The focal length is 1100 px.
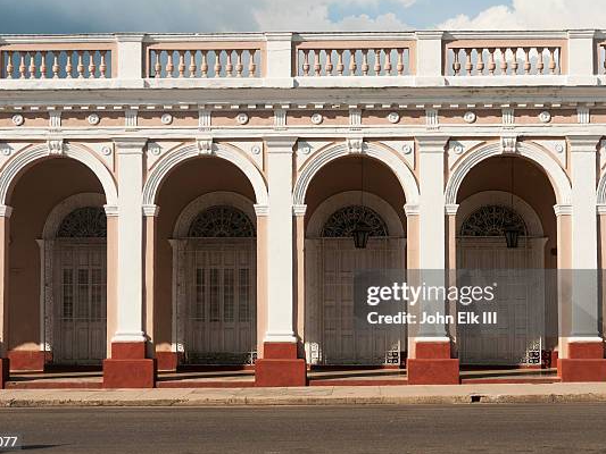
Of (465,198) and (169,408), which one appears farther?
(465,198)

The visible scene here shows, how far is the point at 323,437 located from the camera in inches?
446

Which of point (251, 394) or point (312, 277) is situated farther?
point (312, 277)

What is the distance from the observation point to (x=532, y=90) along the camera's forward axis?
55.4 feet

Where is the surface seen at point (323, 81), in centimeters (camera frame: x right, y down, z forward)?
(32, -227, 1707)

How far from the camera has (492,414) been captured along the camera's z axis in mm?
13387

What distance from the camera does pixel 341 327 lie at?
65.4 ft

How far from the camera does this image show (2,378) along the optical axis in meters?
17.1

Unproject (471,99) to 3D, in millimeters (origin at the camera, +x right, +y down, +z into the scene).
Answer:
(2606, -1981, 17028)

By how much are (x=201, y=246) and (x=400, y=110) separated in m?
4.92

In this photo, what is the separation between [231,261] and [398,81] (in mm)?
4970

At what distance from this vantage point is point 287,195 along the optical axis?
1717 cm

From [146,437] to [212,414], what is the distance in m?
2.48

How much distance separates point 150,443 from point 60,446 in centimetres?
88

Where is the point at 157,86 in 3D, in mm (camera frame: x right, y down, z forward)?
(-2263, -2183, 17038)

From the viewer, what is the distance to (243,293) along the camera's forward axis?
20.0m

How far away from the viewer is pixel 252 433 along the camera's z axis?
1180 centimetres

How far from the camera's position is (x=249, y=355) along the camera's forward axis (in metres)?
19.9

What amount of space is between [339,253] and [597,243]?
4.82 metres

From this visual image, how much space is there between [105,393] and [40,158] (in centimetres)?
388
